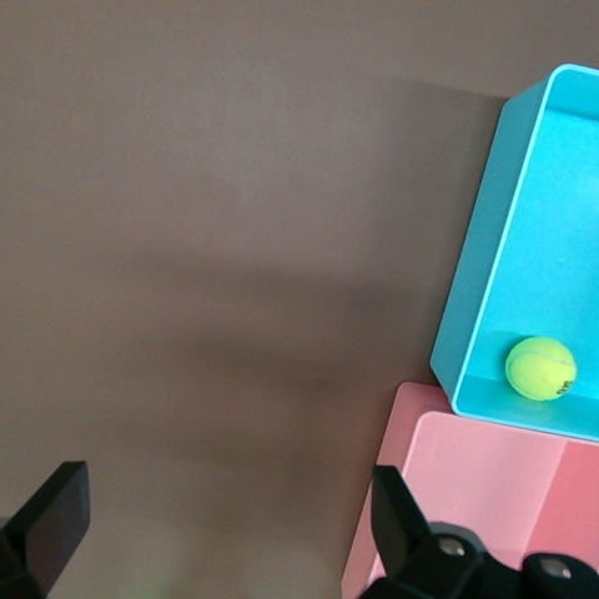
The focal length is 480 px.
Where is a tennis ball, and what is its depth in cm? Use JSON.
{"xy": [539, 367], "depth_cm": 50.7}
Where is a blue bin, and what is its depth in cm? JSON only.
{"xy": [560, 258], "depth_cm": 53.0}
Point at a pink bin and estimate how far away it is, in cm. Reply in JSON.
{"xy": [530, 492], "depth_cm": 59.3}
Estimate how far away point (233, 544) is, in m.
0.61
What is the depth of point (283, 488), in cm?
59.6
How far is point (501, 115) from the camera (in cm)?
49.5
